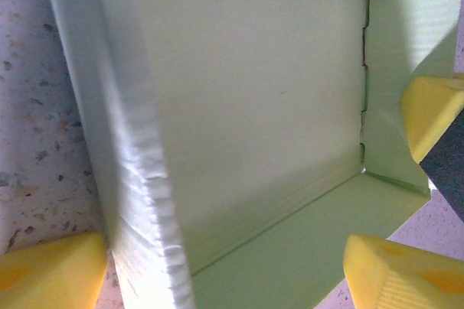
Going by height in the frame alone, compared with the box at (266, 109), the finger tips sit lower.
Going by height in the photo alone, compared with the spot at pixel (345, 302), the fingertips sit higher.
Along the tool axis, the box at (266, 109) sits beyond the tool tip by 0.049m.
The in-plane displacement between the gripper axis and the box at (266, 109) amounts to 0.017m to the right and 0.028m up.
